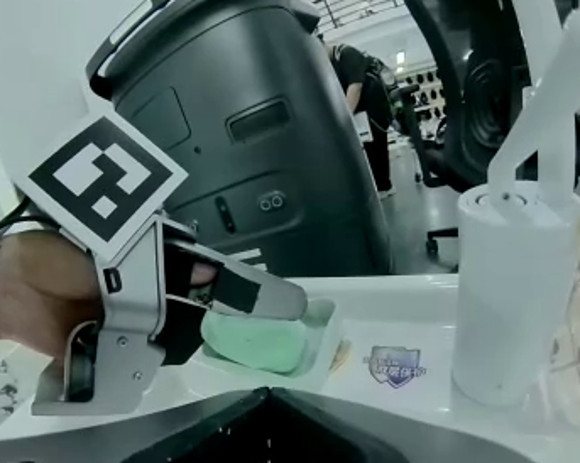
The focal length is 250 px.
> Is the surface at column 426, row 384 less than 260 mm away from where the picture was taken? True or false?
true
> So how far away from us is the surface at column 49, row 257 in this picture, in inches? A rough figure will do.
around 4 in
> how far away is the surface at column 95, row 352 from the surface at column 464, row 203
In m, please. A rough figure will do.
around 0.19 m
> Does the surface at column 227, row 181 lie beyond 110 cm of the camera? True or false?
false
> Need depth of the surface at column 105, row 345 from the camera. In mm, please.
around 100 mm
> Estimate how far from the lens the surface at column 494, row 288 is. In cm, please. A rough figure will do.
around 9 cm
